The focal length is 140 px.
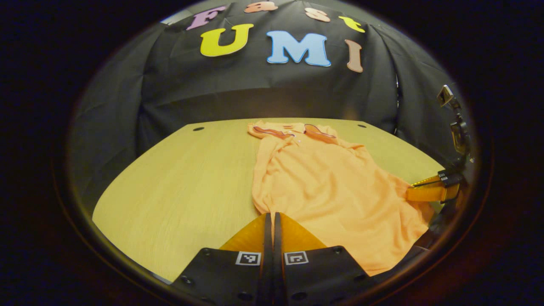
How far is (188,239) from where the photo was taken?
0.13 meters

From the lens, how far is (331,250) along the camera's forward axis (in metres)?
0.06

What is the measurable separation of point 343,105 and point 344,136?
397 mm

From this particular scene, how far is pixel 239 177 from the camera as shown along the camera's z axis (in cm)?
26.7

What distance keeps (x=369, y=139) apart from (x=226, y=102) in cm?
77.9

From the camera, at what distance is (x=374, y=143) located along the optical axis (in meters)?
0.42

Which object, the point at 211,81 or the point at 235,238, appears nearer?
the point at 235,238

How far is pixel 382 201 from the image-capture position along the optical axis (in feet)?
0.56

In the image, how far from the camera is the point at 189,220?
0.523 feet

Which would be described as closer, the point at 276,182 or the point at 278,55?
the point at 276,182

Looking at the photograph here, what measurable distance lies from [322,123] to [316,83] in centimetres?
28.8

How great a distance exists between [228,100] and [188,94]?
280mm

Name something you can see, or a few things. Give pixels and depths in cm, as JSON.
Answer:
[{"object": "pale wooden table", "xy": [182, 187], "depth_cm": 23.0}, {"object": "orange polo shirt", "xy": [323, 187], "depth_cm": 22.8}]

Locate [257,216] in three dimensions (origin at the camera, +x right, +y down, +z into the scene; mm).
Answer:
(-21, 100, 181)

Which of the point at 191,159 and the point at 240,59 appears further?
the point at 240,59

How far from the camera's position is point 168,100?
642 millimetres

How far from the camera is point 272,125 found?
57.7 centimetres

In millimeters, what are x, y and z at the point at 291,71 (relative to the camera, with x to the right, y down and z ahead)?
(110, -556, 643)
